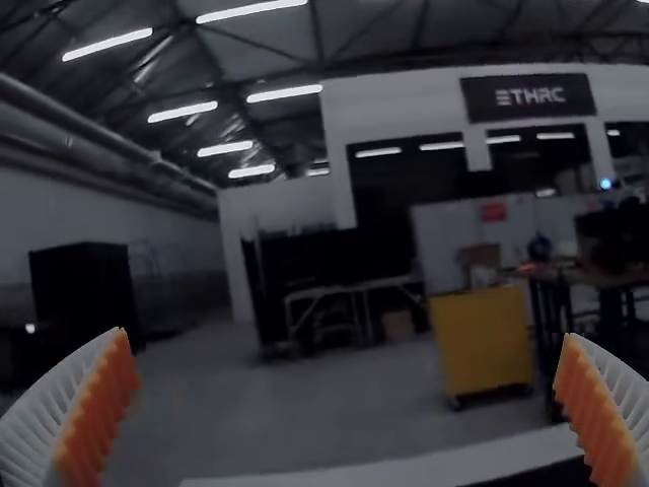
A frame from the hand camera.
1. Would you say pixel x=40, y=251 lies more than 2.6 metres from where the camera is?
Yep.
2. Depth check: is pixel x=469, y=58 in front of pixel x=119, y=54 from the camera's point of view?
Nope.
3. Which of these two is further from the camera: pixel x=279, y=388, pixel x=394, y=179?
Pixel x=394, y=179.
